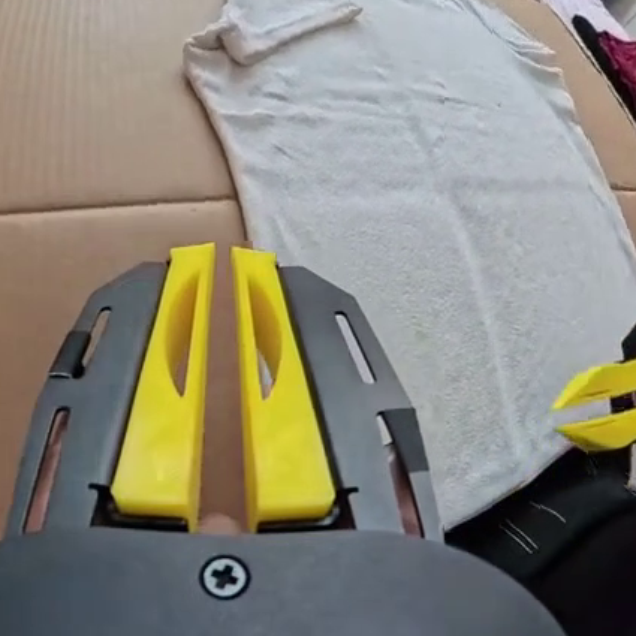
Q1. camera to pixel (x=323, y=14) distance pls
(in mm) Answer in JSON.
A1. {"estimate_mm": 446}

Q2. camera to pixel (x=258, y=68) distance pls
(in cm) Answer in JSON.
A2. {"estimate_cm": 38.2}

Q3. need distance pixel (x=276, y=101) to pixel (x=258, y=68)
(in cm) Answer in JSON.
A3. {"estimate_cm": 4.7}

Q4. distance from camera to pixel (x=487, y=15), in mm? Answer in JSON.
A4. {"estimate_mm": 662}

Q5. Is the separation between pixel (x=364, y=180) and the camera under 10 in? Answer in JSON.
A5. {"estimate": false}

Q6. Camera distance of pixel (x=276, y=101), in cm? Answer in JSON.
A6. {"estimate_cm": 37.9}

